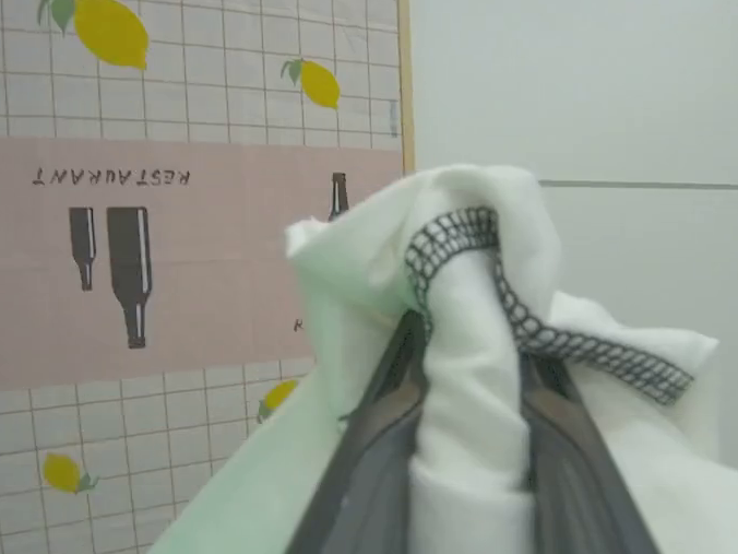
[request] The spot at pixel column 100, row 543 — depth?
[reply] Its depth is about 75.6 cm.
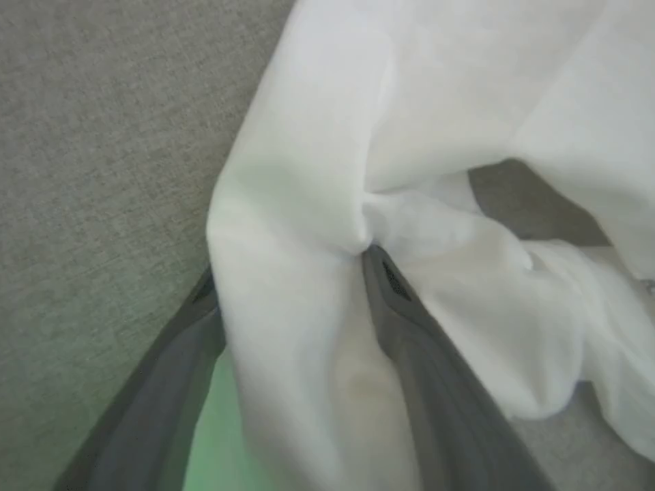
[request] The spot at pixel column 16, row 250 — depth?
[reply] Its depth is about 7.8 cm.
